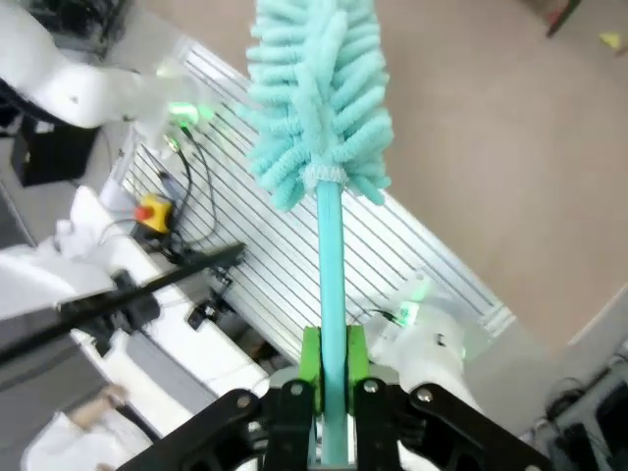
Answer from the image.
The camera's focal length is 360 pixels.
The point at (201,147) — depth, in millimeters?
753 millimeters
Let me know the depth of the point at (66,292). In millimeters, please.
647 millimeters
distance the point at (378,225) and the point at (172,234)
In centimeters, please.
51.0 centimeters
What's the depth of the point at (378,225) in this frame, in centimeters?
65.4 centimeters
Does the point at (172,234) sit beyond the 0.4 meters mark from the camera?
yep
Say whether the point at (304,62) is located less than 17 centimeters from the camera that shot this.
yep
